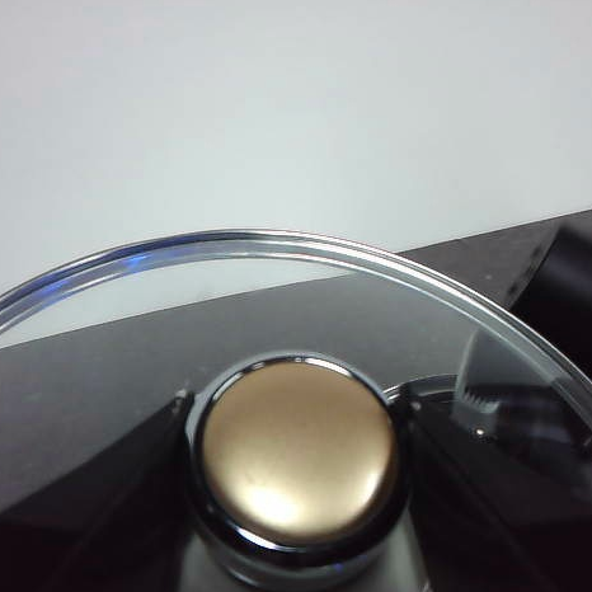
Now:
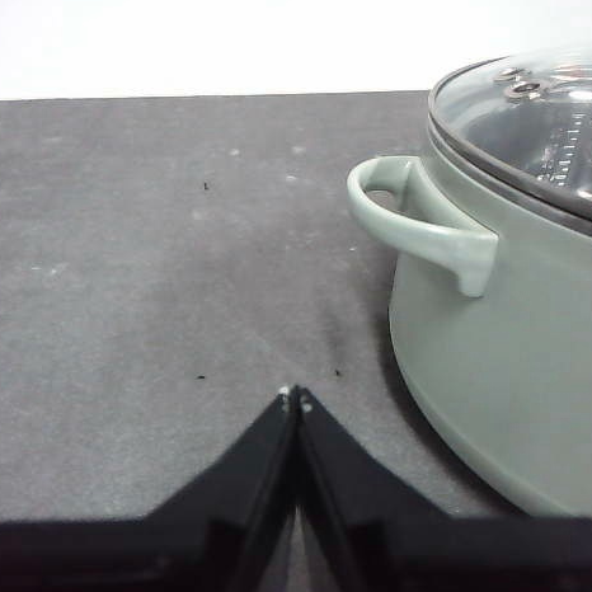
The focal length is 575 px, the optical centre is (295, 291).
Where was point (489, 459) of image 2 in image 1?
out of view
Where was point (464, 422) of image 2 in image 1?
out of view
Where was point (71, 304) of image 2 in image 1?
out of view
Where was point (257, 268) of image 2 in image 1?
hidden
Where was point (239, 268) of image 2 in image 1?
hidden
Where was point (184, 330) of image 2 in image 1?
out of view
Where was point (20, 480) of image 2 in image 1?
out of view
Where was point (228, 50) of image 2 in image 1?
[167, 280]
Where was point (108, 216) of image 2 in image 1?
hidden
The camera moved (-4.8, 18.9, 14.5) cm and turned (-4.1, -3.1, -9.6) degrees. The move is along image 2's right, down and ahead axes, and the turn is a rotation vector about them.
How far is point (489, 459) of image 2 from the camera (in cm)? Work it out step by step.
Same point in image 1: out of view, so can't triangulate
Depth by eye ≈ 22.5 cm
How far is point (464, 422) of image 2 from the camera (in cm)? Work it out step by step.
Same point in image 1: out of view, so can't triangulate
Depth by eye ≈ 23.2 cm
